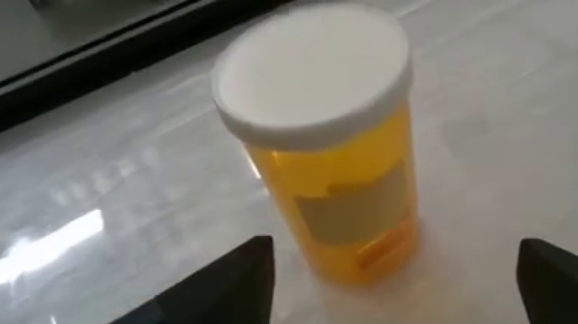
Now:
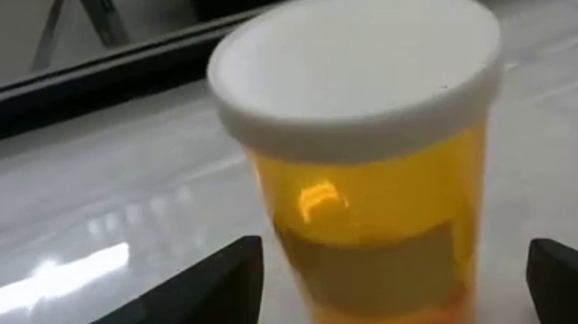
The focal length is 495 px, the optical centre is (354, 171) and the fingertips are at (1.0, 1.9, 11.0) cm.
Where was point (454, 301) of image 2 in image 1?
[406, 217]
